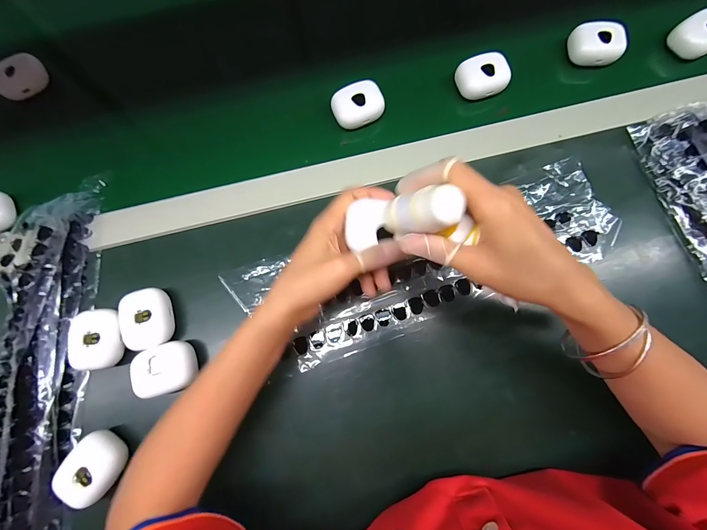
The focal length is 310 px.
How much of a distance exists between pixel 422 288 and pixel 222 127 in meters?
0.814

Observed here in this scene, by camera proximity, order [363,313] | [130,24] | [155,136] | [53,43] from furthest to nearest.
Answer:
1. [155,136]
2. [130,24]
3. [53,43]
4. [363,313]

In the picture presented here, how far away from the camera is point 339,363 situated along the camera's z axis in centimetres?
31.5

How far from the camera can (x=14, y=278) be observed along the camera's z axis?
12.82 inches

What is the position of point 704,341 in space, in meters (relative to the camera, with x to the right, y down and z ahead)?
(0.354, 0.077, 0.312)

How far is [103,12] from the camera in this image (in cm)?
60.7

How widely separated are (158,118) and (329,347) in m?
0.767

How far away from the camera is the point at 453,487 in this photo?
0.267 m

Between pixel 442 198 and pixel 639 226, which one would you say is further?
pixel 639 226

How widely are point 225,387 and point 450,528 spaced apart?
0.186m

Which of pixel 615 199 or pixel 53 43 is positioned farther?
pixel 53 43

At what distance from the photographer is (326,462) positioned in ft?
0.952

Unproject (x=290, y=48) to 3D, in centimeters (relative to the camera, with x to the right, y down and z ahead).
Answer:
(-17.4, -59.7, 85.7)

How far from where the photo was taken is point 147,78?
71.2cm

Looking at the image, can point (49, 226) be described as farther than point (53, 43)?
No

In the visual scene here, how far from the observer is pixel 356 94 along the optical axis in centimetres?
35.7

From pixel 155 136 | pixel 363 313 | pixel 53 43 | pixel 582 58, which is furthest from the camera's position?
pixel 155 136

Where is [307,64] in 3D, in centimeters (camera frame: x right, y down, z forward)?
(-13.3, -57.4, 88.8)

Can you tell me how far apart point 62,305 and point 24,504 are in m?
0.182

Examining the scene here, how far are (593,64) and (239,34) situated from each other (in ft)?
2.608

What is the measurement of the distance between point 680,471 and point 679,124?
32.8 centimetres

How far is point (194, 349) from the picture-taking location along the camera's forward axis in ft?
1.026

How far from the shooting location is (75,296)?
33.0 centimetres
